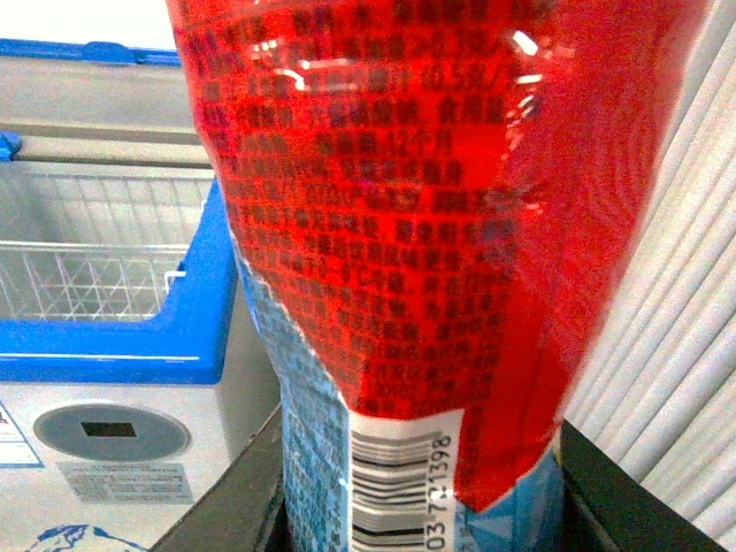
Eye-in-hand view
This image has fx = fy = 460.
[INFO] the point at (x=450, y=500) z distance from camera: 6 centimetres
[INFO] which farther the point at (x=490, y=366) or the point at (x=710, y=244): the point at (x=710, y=244)
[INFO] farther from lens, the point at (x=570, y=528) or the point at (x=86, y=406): the point at (x=86, y=406)
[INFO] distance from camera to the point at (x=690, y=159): 44 centimetres
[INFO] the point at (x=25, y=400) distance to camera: 31 centimetres
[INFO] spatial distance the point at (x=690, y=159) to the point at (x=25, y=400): 60 centimetres
